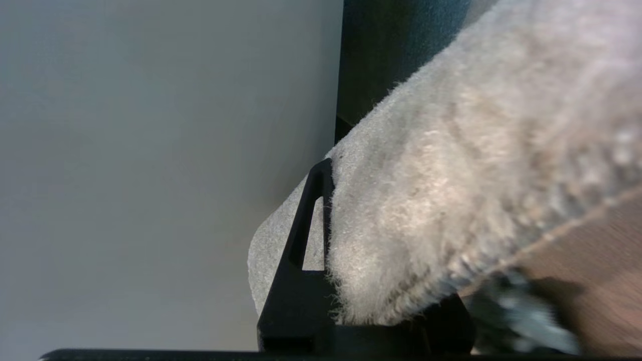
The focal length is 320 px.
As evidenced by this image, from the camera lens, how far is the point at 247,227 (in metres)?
0.280

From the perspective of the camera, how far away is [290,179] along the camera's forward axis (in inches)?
10.87
